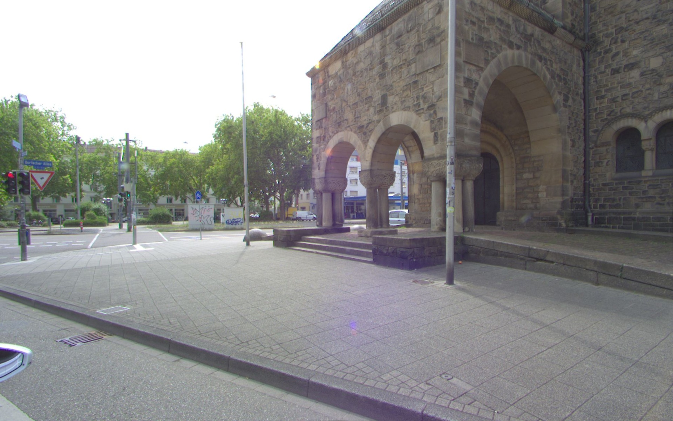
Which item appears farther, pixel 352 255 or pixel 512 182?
pixel 512 182

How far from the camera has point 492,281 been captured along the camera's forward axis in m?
6.21

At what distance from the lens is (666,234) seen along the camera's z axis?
374 inches

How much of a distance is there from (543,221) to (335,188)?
7.36 metres

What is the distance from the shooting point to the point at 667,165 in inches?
420

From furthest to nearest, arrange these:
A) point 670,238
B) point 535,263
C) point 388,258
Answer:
point 670,238, point 388,258, point 535,263

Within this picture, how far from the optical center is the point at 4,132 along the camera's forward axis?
4261cm

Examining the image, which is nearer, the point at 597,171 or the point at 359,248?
the point at 359,248

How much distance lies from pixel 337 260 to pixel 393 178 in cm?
379

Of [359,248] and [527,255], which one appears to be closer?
[527,255]

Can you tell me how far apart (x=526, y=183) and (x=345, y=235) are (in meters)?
6.66

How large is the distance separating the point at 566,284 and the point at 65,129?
3743 inches

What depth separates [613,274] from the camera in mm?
5471

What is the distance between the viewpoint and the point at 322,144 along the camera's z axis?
1337cm

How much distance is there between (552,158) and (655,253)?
15.1 feet

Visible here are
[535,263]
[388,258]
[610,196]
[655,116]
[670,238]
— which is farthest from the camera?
[610,196]

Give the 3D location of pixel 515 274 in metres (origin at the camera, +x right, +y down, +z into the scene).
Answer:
(3.48, 1.08, 6.72)

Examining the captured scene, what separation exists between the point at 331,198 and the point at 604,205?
31.1 feet

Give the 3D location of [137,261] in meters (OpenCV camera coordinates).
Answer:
(-5.88, 1.27, 10.13)

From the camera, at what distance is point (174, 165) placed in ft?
254

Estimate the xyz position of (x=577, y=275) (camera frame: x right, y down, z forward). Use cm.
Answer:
(419, 97, 601)

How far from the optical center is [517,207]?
40.9 feet

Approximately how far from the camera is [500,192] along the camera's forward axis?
14008 mm
